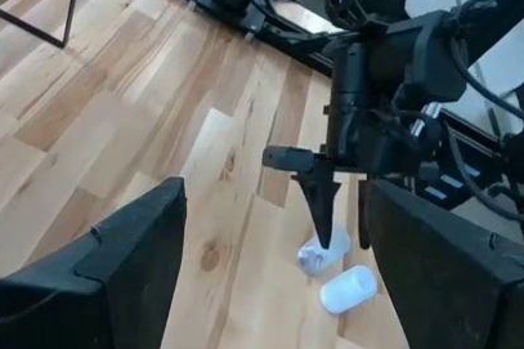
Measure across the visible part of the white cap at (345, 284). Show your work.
Actual size ~ 3.3 cm
Opposite edges: (340, 274), (356, 304)
Size in pixels = sqrt((356 - 340)**2 + (304 - 274)**2) = 34 px
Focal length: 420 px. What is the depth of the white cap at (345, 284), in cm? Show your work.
Depth = focal length * actual size / size in pixels = 420 * 3.3 / 34 = 40.8 cm
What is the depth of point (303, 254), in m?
0.476
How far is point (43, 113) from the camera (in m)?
0.453
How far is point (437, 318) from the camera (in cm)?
7.6
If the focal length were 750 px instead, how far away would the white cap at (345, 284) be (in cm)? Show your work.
Depth = focal length * actual size / size in pixels = 750 * 3.3 / 34 = 72.8 cm
